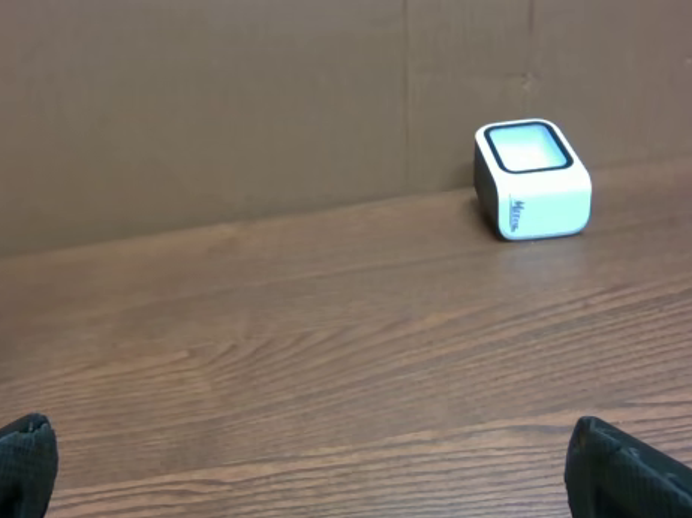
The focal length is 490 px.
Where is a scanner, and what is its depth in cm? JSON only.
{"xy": [532, 180], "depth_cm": 46.8}
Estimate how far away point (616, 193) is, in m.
0.555
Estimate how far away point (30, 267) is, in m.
0.583
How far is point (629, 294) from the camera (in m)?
0.394
